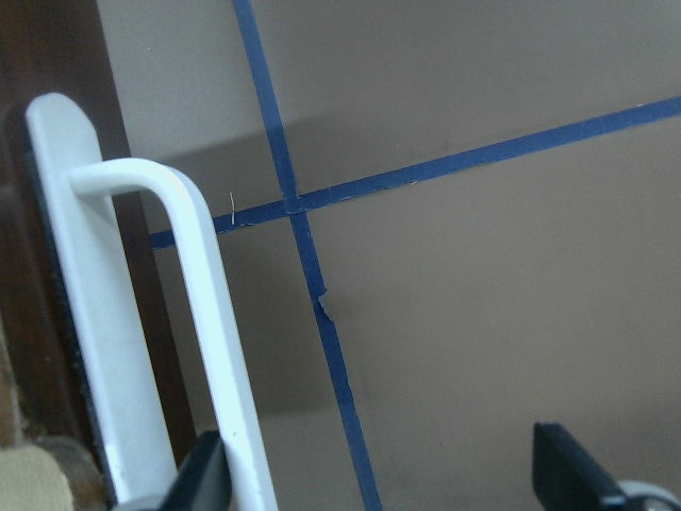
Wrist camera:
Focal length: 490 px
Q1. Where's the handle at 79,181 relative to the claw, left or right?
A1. left

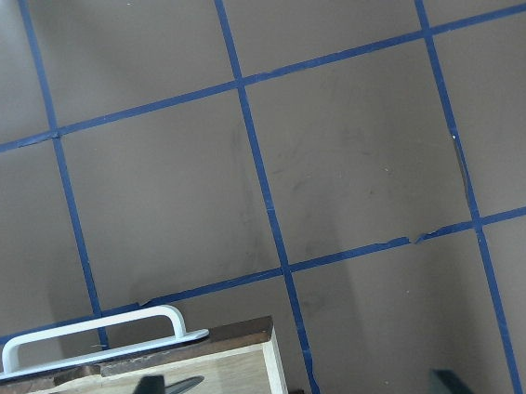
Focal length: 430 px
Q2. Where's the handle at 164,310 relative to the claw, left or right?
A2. left

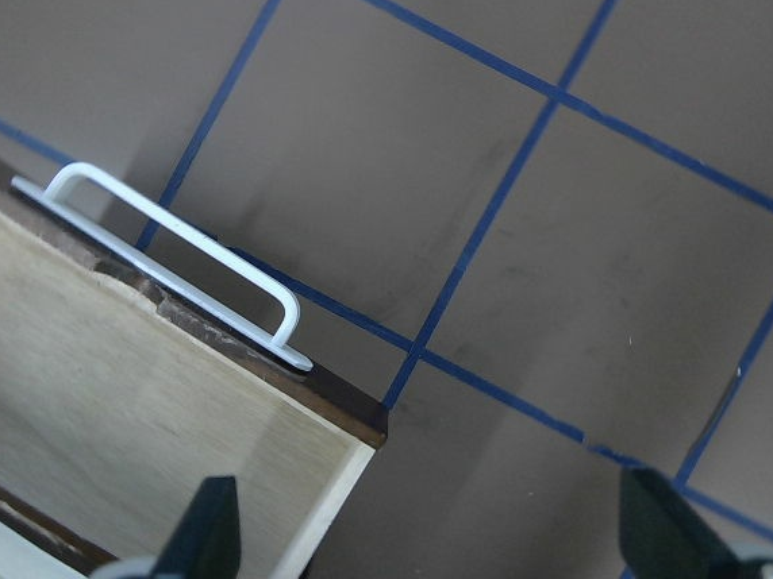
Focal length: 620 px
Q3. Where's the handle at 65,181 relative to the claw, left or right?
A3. left

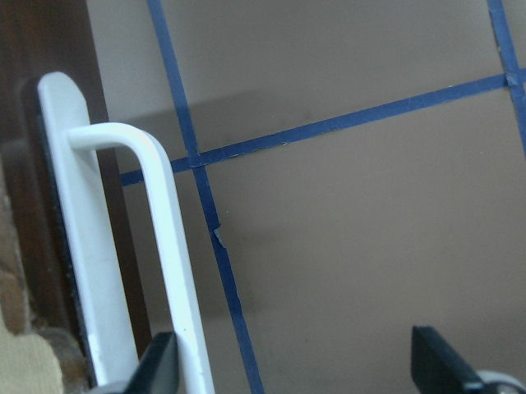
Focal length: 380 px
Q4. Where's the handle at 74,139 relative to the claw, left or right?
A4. left

